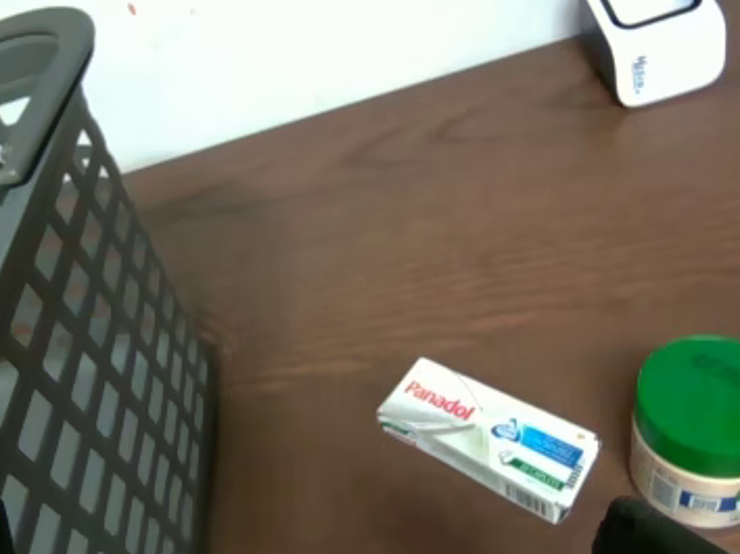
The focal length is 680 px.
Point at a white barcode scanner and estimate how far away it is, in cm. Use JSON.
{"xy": [655, 24], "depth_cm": 54.0}
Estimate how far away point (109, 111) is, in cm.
71.7
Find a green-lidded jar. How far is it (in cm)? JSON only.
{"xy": [713, 408], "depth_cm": 30.6}
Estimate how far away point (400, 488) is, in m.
0.419
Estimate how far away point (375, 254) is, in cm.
55.8
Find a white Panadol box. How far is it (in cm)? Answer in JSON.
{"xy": [496, 437], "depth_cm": 38.8}
